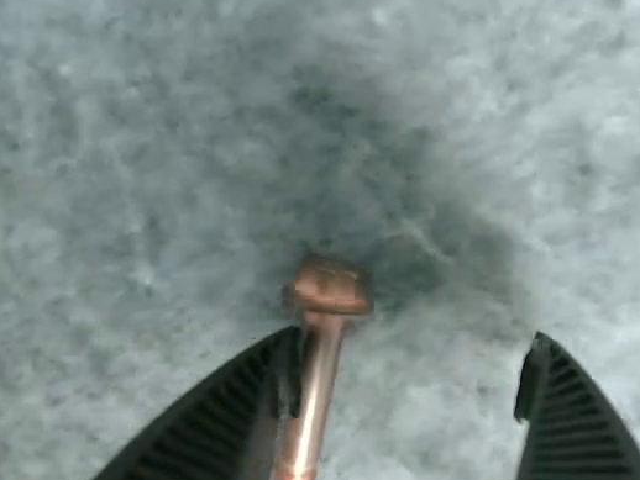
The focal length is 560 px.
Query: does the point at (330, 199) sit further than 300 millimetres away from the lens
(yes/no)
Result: no
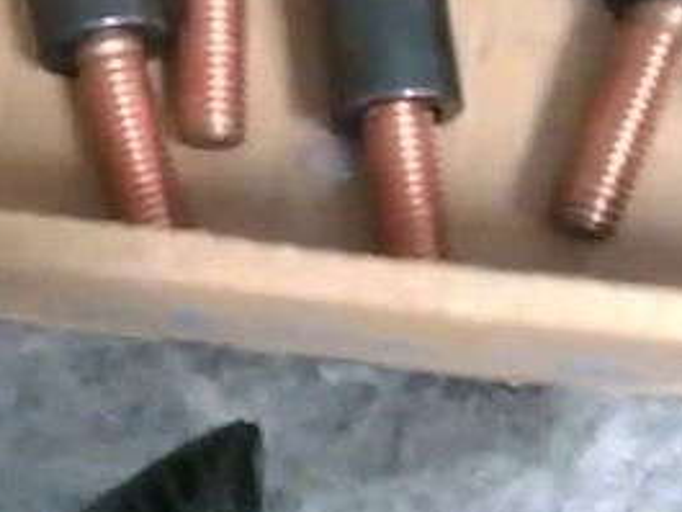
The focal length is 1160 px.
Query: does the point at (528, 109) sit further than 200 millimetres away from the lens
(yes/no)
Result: no
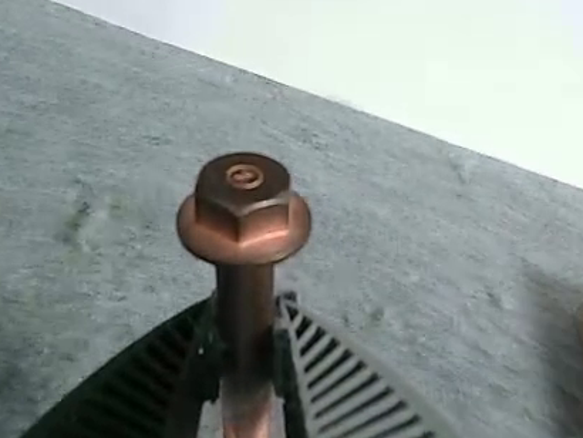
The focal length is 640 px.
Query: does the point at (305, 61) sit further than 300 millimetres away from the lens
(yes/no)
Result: yes
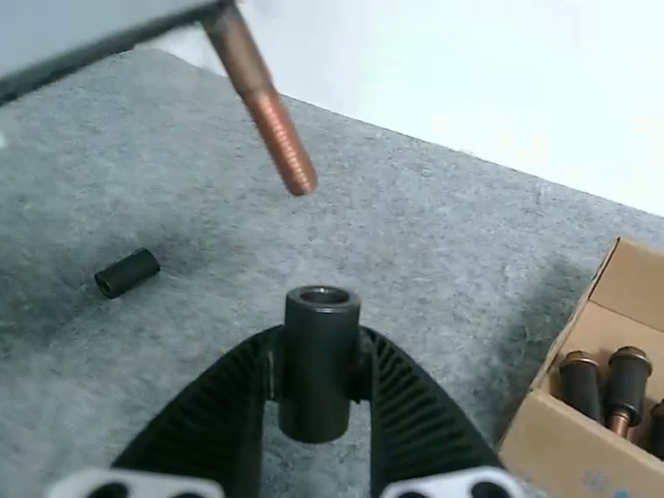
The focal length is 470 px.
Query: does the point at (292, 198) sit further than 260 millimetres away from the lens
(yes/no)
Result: yes
